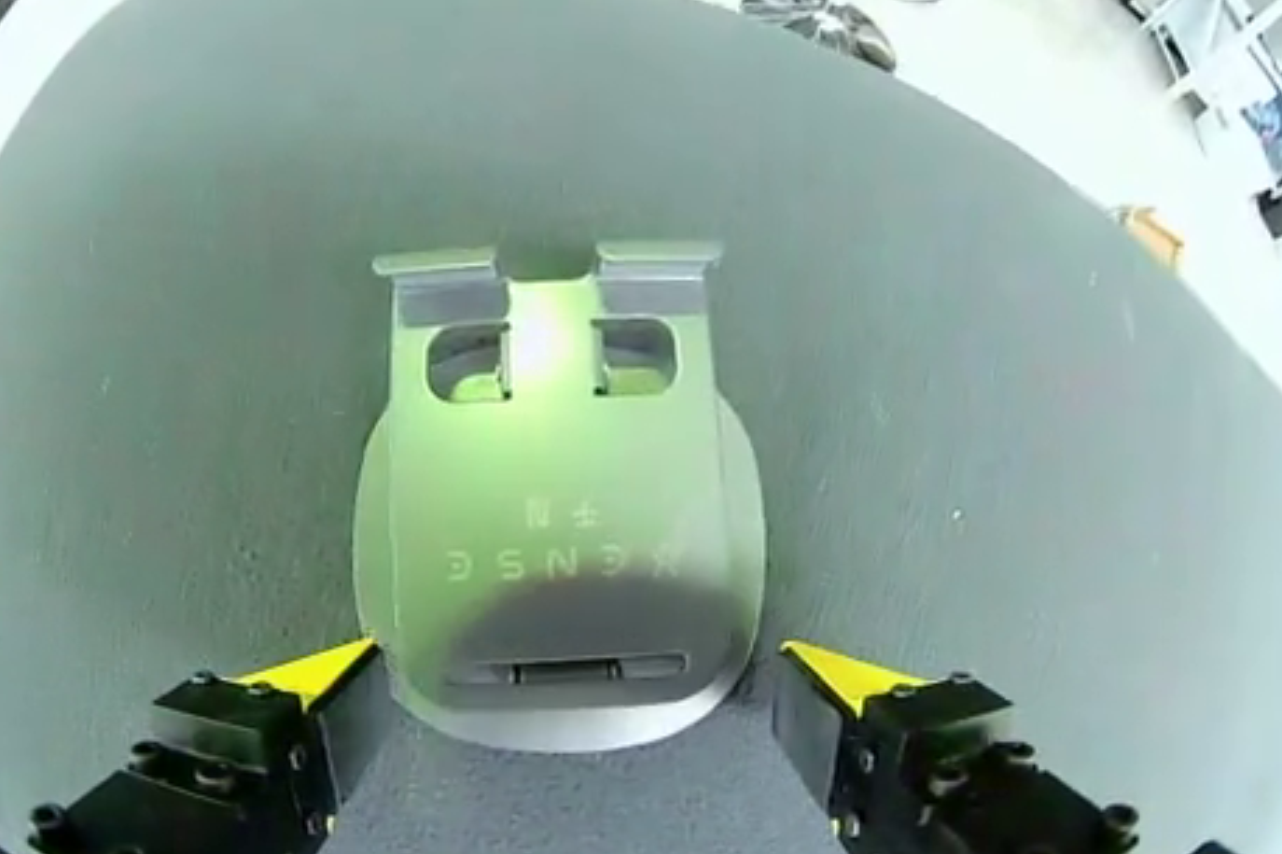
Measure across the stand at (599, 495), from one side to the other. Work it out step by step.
True size: about 8.3 cm
Opposite edges: (359, 495), (759, 495)
Apparent size = 759 - 359 = 400 px
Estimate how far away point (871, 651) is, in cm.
11.5
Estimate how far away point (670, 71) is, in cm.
13.2
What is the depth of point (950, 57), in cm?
106.9
